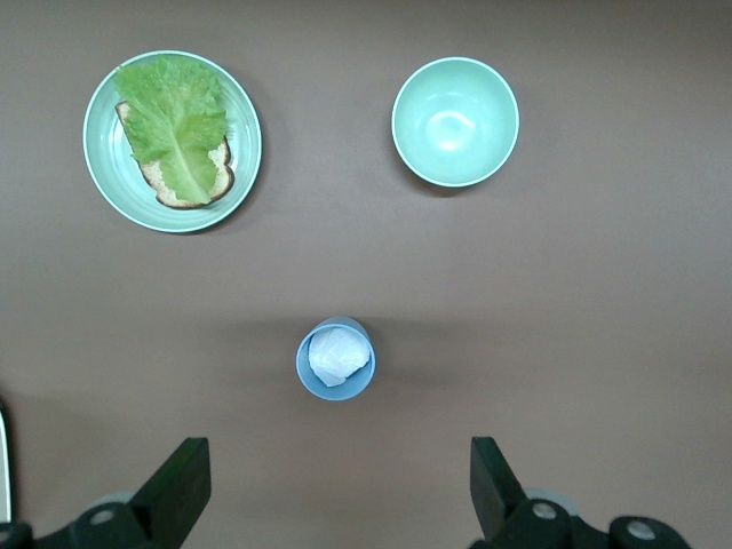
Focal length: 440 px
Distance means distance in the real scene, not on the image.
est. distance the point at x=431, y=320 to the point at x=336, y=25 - 36.6 cm
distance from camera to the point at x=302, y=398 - 55.6 cm
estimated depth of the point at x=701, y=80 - 52.1 cm
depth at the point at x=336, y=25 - 51.1 cm
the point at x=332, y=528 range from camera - 57.3 cm
